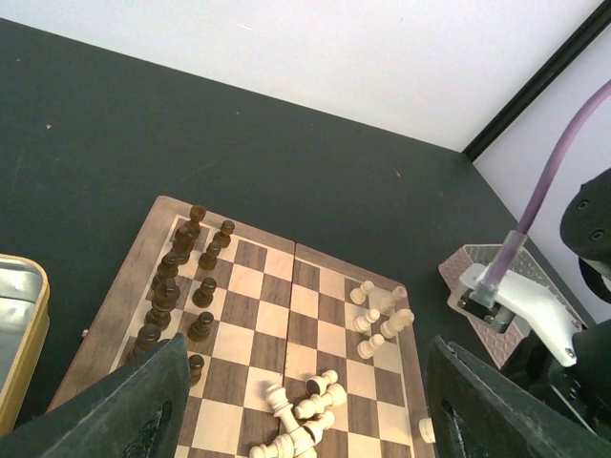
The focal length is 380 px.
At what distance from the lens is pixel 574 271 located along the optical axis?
0.727 meters

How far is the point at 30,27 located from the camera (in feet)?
1.539

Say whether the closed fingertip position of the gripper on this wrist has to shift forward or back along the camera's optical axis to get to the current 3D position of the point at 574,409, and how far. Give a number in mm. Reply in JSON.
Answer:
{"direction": "forward", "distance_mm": 99}

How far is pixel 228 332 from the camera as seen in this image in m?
0.296

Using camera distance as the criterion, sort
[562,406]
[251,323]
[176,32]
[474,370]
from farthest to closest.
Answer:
[176,32] → [251,323] → [562,406] → [474,370]

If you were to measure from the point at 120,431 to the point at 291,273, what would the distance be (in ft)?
0.998

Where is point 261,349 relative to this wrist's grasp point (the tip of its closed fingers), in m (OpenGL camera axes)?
(-0.037, -0.061, -0.204)

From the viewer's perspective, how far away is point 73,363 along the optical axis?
0.235 m

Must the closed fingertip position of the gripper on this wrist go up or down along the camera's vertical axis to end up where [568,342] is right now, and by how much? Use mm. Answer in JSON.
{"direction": "down", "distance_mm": 32}

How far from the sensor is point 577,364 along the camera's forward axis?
213 millimetres

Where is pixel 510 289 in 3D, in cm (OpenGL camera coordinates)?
(12.8, -3.6, -23.4)

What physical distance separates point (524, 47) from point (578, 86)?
0.137 metres

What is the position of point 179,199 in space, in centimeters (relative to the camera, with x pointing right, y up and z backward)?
(-13.4, 3.4, -39.5)

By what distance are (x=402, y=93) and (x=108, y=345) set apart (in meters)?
0.697

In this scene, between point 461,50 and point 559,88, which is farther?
point 559,88

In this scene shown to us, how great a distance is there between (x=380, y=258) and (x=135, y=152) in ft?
1.051

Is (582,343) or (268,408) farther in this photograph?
(268,408)

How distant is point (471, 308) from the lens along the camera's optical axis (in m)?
0.243

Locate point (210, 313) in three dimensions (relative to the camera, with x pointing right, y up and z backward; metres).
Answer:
(-0.070, -0.059, -0.271)

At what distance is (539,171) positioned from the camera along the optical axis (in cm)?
80.5

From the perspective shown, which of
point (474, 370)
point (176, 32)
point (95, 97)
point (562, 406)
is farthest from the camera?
point (176, 32)

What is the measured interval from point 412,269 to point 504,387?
17.88 inches

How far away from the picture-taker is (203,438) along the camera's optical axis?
0.241 meters

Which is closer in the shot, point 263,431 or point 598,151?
point 263,431

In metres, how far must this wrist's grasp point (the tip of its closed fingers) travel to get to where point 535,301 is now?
0.190

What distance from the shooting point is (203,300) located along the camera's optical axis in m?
0.295

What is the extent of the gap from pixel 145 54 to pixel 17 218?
365 mm
